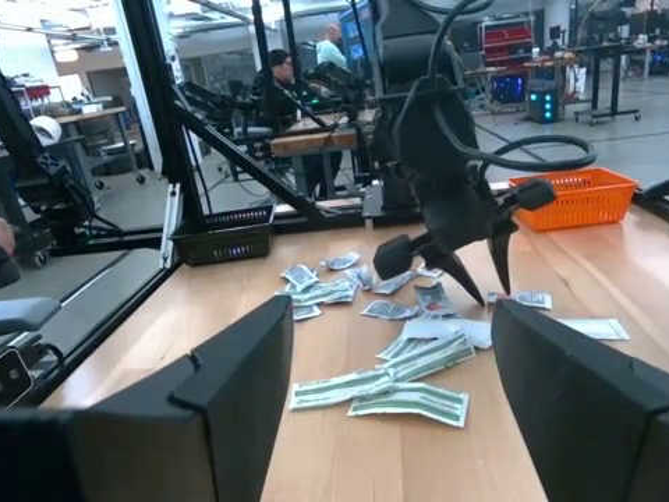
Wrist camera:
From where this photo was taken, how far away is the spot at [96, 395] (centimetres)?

41.4 cm

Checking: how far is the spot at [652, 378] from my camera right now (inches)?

2.6 in

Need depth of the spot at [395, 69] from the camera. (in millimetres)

391 mm

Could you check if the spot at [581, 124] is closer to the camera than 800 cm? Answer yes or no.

Yes

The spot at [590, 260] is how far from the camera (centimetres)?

51.5 cm

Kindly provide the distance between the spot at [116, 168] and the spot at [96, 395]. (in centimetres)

406.2 cm

